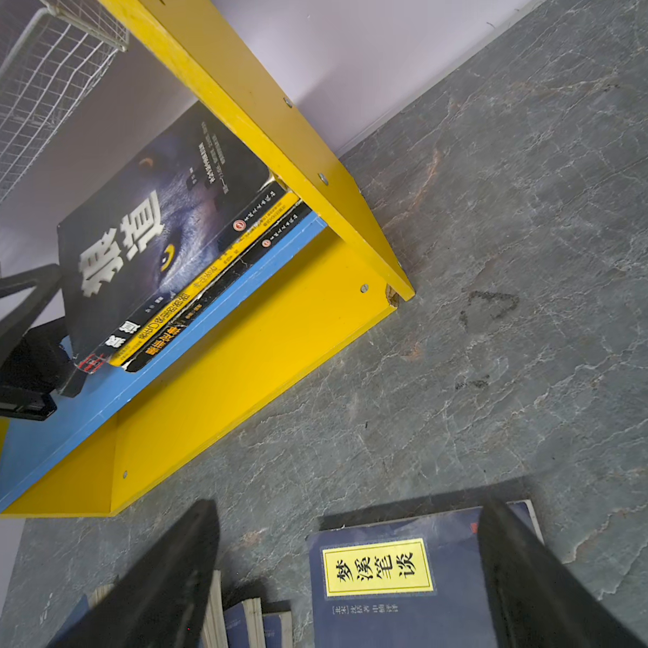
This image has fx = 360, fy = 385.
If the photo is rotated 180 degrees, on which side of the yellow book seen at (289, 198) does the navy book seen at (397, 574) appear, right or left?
left

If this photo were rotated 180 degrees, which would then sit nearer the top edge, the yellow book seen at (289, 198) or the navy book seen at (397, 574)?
the navy book

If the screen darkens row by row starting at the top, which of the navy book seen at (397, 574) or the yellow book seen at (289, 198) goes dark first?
the yellow book

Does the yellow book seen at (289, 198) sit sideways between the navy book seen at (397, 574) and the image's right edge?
no

